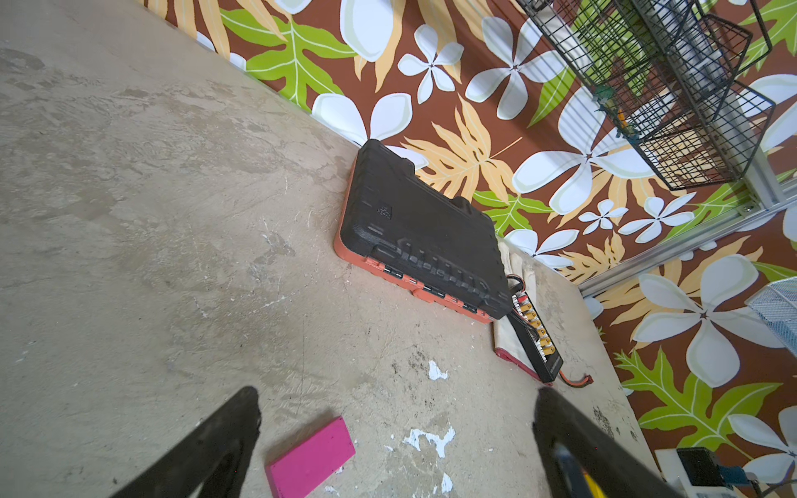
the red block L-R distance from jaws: Left: 7 centimetres.
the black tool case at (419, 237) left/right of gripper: Right.
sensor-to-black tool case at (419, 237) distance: 35 centimetres.
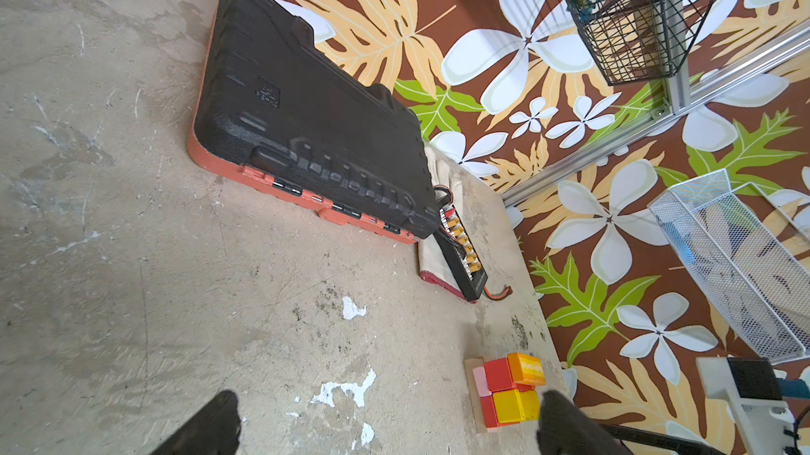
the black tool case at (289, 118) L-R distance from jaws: Left: 8 centimetres.
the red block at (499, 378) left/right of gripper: Right.
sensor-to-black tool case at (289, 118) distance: 26 centimetres.
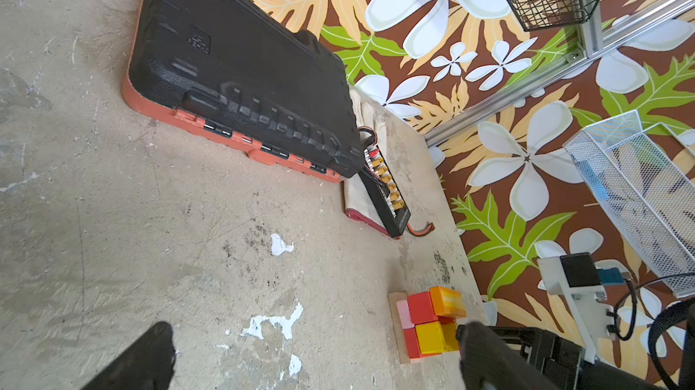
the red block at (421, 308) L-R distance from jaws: Right: 12 centimetres.
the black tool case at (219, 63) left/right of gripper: Left.
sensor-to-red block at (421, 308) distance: 36 centimetres.
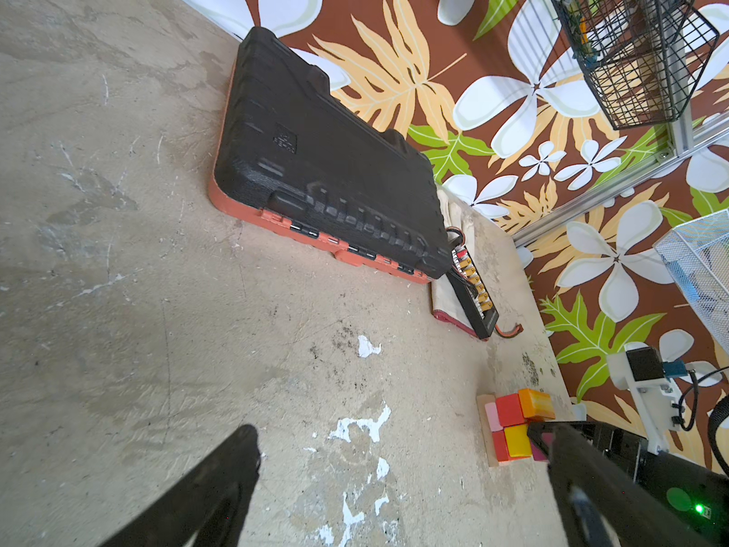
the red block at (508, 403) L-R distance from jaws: Right: 13 centimetres.
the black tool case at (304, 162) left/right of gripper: Left.
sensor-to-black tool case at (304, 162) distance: 26 centimetres.
